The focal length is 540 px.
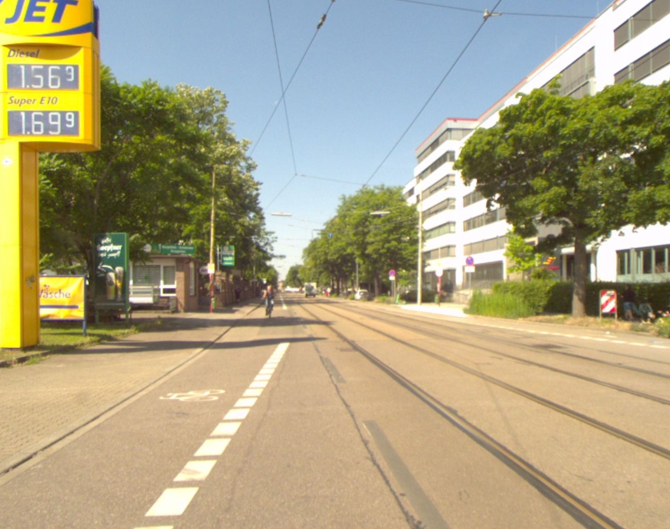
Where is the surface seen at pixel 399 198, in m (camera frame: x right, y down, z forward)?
(7.41, -7.39, 61.96)

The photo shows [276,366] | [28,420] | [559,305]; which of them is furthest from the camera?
[559,305]

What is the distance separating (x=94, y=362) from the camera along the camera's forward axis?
39.1ft

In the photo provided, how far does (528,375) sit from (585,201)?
39.0 ft

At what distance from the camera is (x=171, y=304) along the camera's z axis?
103 feet

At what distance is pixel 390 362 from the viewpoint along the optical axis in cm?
1183

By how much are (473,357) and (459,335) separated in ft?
18.1

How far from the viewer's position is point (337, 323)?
24557mm

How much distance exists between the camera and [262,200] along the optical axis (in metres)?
70.3

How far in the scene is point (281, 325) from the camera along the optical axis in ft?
77.8

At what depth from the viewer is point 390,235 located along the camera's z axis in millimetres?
54180

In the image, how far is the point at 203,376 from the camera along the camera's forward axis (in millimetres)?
10352

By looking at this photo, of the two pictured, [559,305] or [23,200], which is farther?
[559,305]

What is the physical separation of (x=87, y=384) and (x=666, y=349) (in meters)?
13.5

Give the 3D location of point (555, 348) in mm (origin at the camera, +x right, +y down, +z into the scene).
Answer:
(5934, 2261, 14280)

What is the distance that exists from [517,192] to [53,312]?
17.8m

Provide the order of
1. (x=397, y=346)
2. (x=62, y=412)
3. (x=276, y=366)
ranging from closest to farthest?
(x=62, y=412) < (x=276, y=366) < (x=397, y=346)

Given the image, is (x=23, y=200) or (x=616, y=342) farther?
(x=616, y=342)

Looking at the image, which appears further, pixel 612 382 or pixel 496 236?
pixel 496 236

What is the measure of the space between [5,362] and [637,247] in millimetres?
36283

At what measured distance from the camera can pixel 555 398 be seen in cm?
786

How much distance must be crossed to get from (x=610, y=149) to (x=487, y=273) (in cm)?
3774

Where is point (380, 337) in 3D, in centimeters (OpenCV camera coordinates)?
(152, 243, 1756)
